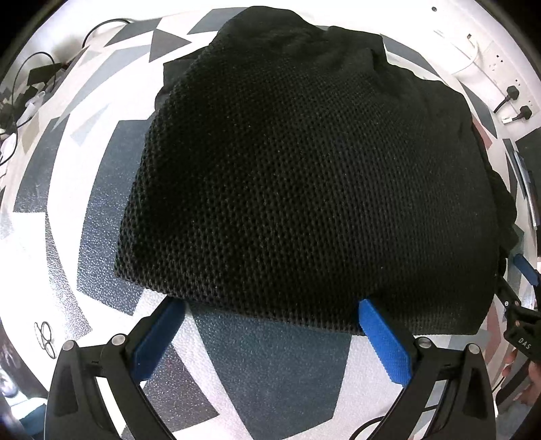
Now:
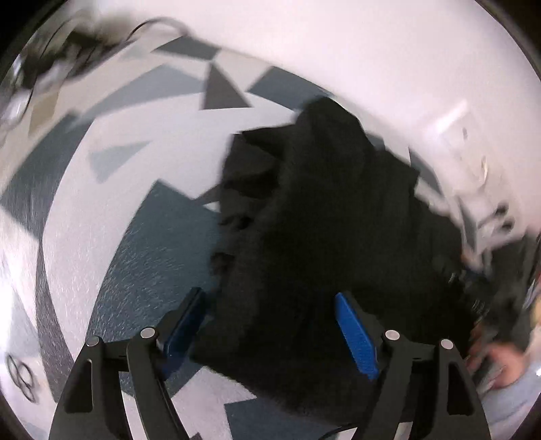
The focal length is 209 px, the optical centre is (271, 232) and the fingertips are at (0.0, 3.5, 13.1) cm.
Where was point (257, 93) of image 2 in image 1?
[197, 31]
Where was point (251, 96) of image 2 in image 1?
[191, 36]
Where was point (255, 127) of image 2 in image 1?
[191, 51]
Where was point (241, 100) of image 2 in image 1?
[183, 41]
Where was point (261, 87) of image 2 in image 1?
[201, 26]
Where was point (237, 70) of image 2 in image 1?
[178, 24]
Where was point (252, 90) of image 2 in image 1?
[192, 32]
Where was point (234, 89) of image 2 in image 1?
[177, 37]
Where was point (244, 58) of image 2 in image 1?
[184, 14]
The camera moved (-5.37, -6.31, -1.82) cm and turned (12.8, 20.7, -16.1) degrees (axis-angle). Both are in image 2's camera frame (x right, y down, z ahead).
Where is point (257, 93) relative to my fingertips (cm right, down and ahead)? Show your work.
Same point in image 1: (197, 31)
Lens distortion: significant, but it mostly cancels in the depth
Without the rotation = (197, 31) rotated by (-12.8, -20.7, 16.1) degrees = (177, 64)
Disparity in x = 177 - 257 = -80 px
Pixels from centre = 177 - 271 = -94 px
Depth = (focal length * move right - pixels from centre * move ahead) / disparity = (209 * (-5.37) - (-94) * (-1.82)) / (-80) = (-1122.33 - 171.08) / (-80) = -1293.41 / (-80) = 16.2 cm
Right of the camera ~ -1.2 cm
Down from the camera ~ -12.9 cm
From the fingertips = (right, down, depth) - fingertips = (-1.2, -12.9, 16.2) - (0.0, 3.5, 13.1) = (-1.2, -16.4, 3.1) cm
Is that point where the fingertips would close? no
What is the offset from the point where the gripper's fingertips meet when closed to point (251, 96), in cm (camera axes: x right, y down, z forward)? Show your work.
Same point in image 1: (191, 36)
Lens distortion: significant, but it mostly cancels in the depth
Without the rotation = (191, 36) rotated by (-12.8, -20.7, 16.1) degrees = (169, 64)
Disparity in x = 169 - 251 = -82 px
Pixels from centre = 169 - 271 = -102 px
Depth = (focal length * move right - pixels from centre * move ahead) / disparity = (209 * (-5.37) - (-102) * (-1.82)) / (-82) = (-1122.33 - 185.64) / (-82) = -1307.97 / (-82) = 16.0 cm
Right of the camera ~ -1.8 cm
Down from the camera ~ -12.3 cm
From the fingertips = (right, down, depth) - fingertips = (-1.8, -12.3, 16.0) - (0.0, 3.5, 13.1) = (-1.8, -15.8, 2.9) cm
Is that point where the fingertips would close? no
